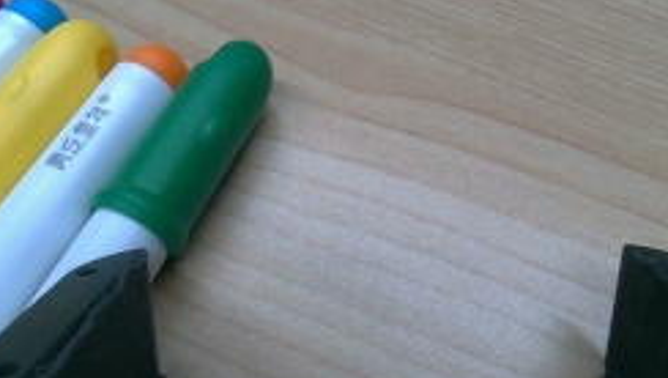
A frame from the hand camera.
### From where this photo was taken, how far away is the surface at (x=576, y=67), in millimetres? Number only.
141

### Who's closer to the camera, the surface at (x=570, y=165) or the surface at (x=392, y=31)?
surface at (x=570, y=165)

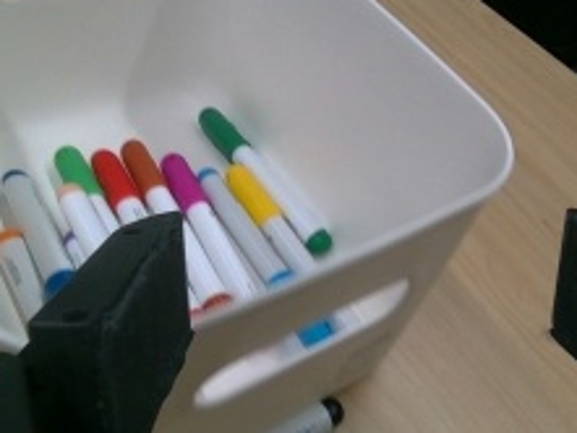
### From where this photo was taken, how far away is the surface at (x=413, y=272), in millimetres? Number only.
191

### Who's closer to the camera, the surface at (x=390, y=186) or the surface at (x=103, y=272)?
surface at (x=103, y=272)

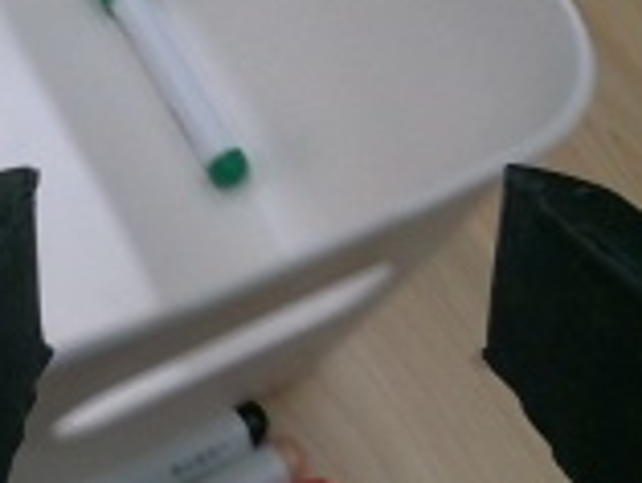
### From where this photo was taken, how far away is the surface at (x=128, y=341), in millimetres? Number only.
136

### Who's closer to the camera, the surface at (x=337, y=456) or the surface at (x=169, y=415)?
surface at (x=169, y=415)

